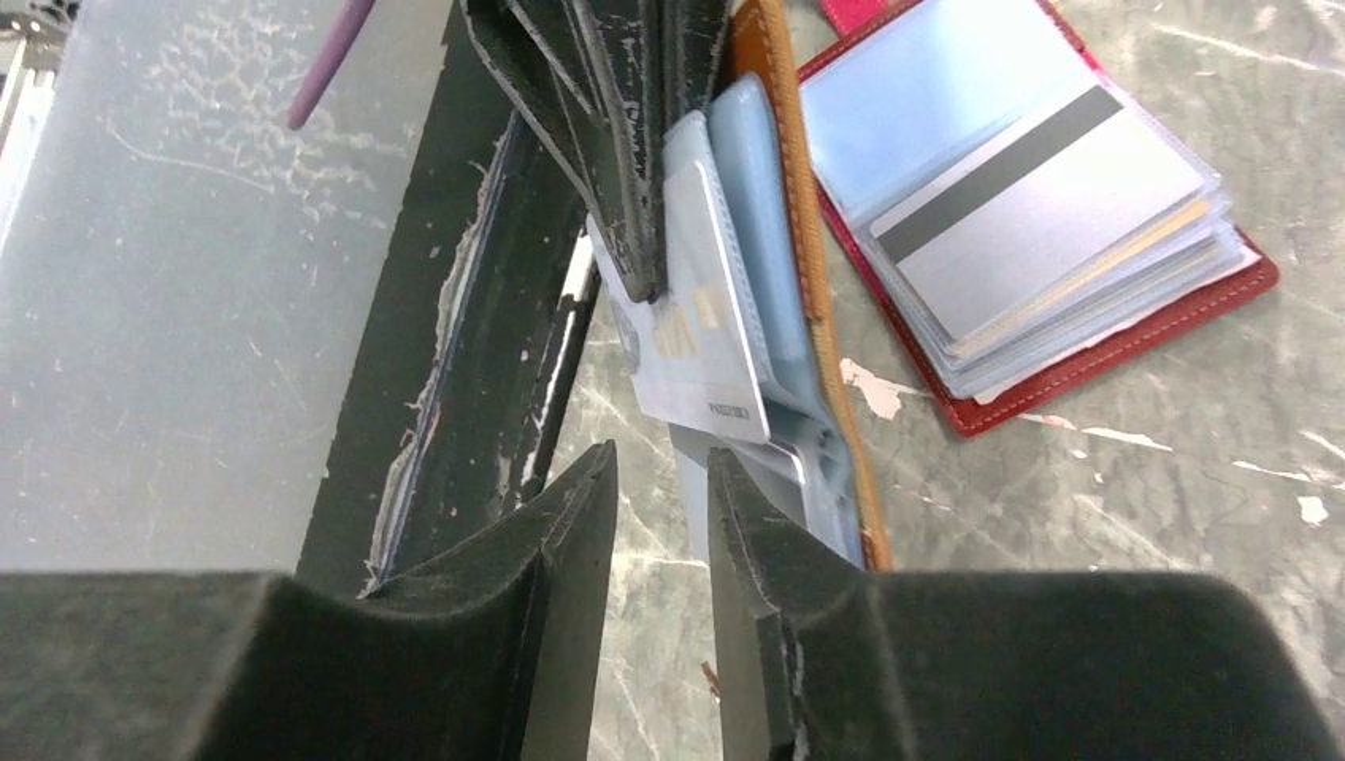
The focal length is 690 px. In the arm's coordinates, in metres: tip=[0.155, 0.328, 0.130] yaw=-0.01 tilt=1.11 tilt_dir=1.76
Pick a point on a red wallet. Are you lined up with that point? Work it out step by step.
Red wallet: pixel (1225, 294)
Spot straight below the gripper: (791, 485)
Offset right in the image ~ 0.138 m
Offset up in the image ~ 0.054 m
Image right, in the arm's axes = (cos(yaw), sin(yaw)) = (cos(-0.01), sin(-0.01)) = (1.000, -0.010)
Image up, in the arm's axes = (-sin(yaw), cos(yaw)) = (0.010, 1.000)
Move = offset right * image right + offset up * image up = 0.138 * (1.000, -0.010) + 0.054 * (0.010, 1.000) = (0.139, 0.053) m
New position = tip + move = (0.155, 0.328) + (0.139, 0.053) = (0.294, 0.381) m
Distance to move = sqrt(0.139**2 + 0.053**2) = 0.149 m
Lined up (within 0.02 m)? 0.149 >= 0.02, so no
